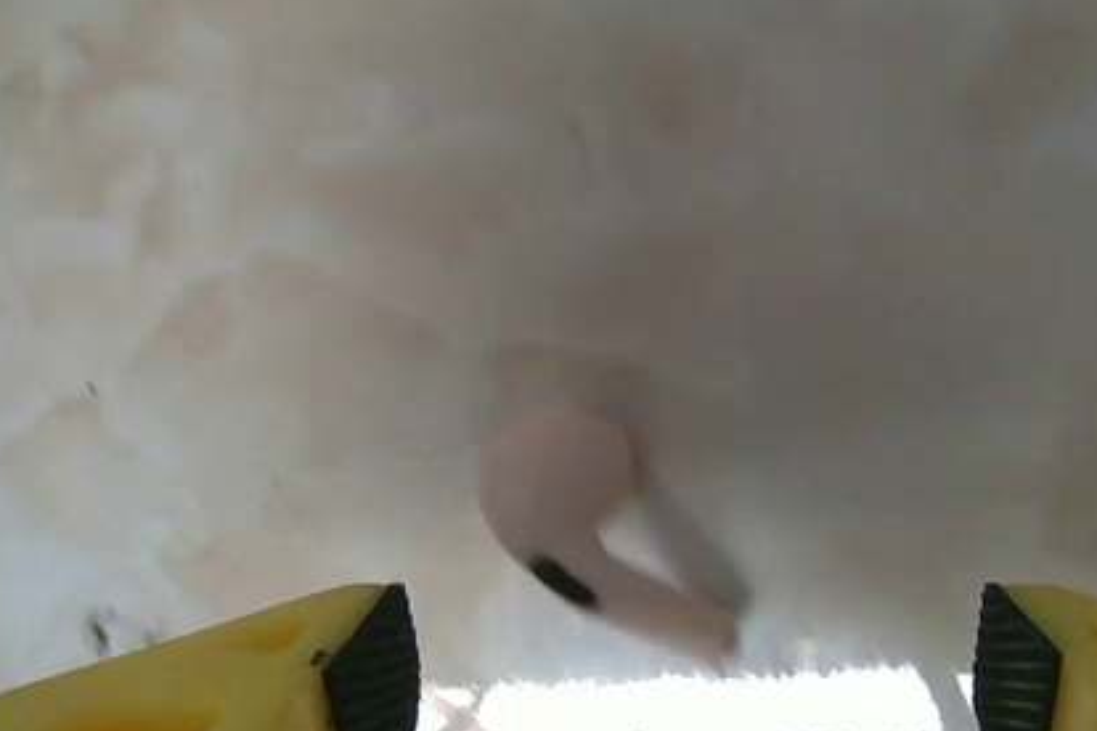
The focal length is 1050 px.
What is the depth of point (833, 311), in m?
0.106
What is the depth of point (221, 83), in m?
0.118
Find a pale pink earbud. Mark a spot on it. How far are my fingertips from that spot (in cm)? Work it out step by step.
Where the fingertips would meet: pixel (699, 637), depth ≈ 9.3 cm
Pale pink earbud: pixel (565, 470), depth ≈ 10.5 cm
Forward = object depth - fingertip depth = 10.5 - 9.3 = 1.2 cm
Right of the fingertips ≈ -1.3 cm
Down from the fingertips ≈ -1.3 cm
Total distance = sqrt(forward^2 + right^2 + down^2) = sqrt(1.2^2 + (-1.3)^2 + (-1.3)^2) = 2.2 cm
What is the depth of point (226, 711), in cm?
6.8
